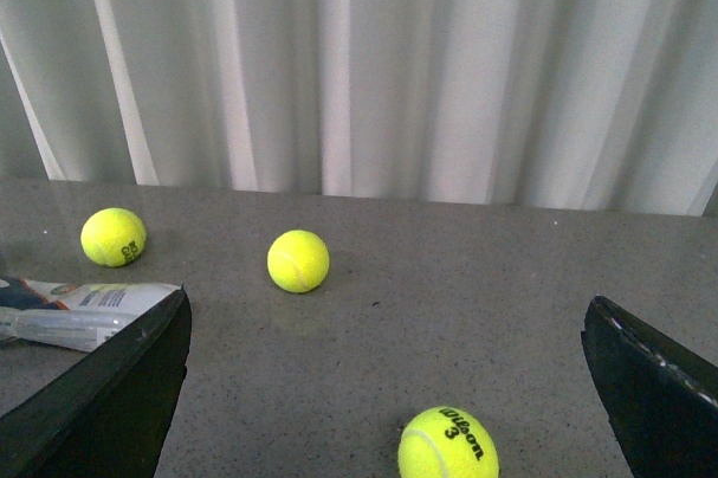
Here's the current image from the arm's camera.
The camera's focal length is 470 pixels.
how much to nudge the hand left or right for the yellow ball located at (444, 443)
[centimetres] A rough figure will do. Return JSON. Positive means right. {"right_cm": 6}
By how much should the gripper move forward to bring its tips level with the yellow ball located at (444, 443) (centimetres)? A rough figure will do. Return JSON. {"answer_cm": 11}
On the wrist camera, does the arm need to shift up or down to be pointed dead at the yellow ball located at (444, 443)? Return JSON. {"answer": "down"}
